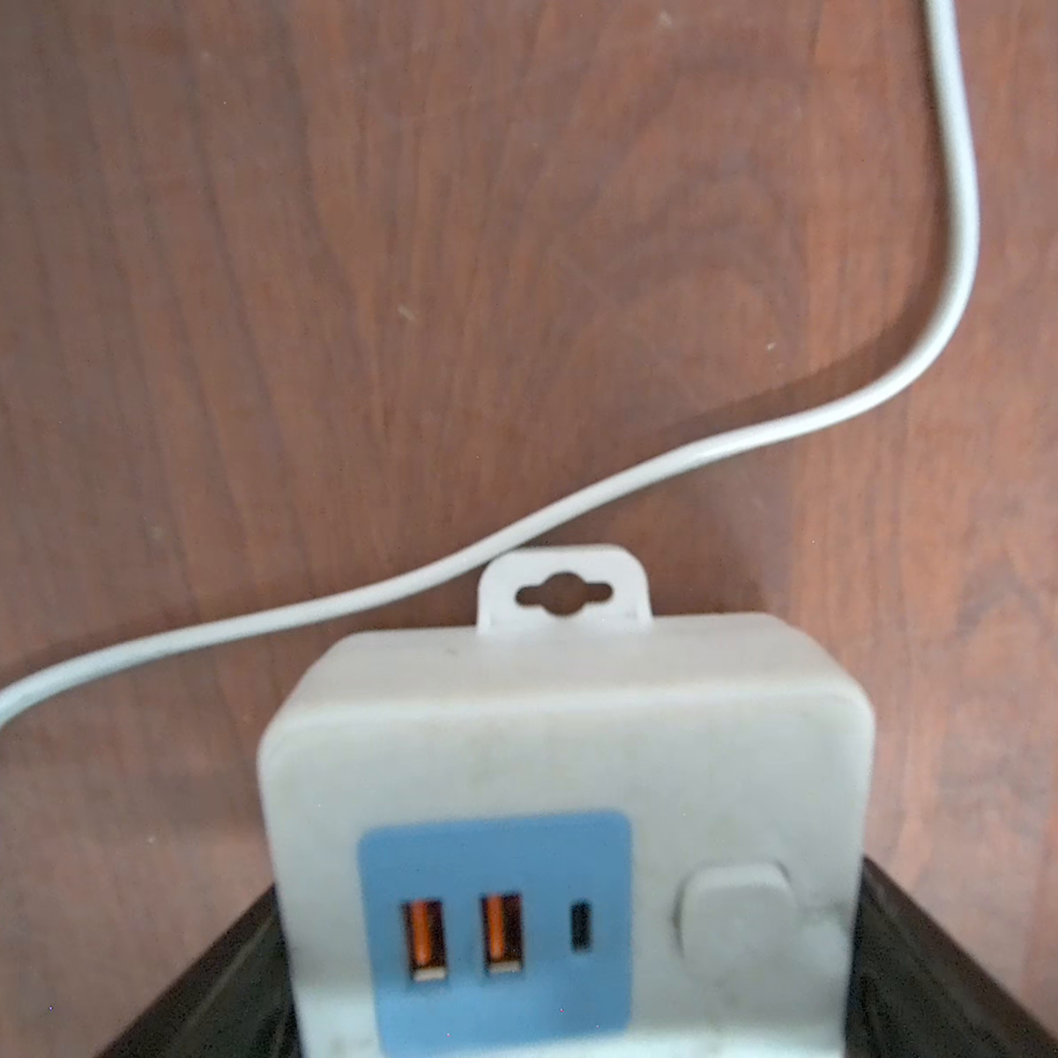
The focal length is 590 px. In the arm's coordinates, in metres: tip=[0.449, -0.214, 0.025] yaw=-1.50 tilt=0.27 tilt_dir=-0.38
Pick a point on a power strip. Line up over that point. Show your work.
Power strip: pixel (562, 802)
Where the gripper would land: (587, 870)
Gap right in the picture ≈ -0.005 m
Gap up in the picture ≈ 0.027 m
Picture right, in the arm's axes = (cos(yaw), sin(yaw)) = (cos(-1.50), sin(-1.50)) = (0.071, -0.997)
Picture up, in the arm's axes = (-sin(yaw), cos(yaw)) = (0.997, 0.071)
Move = gap right × picture right + gap up × picture up = -0.005 × (0.071, -0.997) + 0.027 × (0.997, 0.071) = (0.027, 0.007) m
Target = tip + move = (0.449, -0.214) + (0.027, 0.007) = (0.476, -0.207) m
Length of the move = √(0.027² + 0.007²) = 0.028 m
Lined up before moving (within 0.02 m)? 0.028 ≥ 0.02, so no
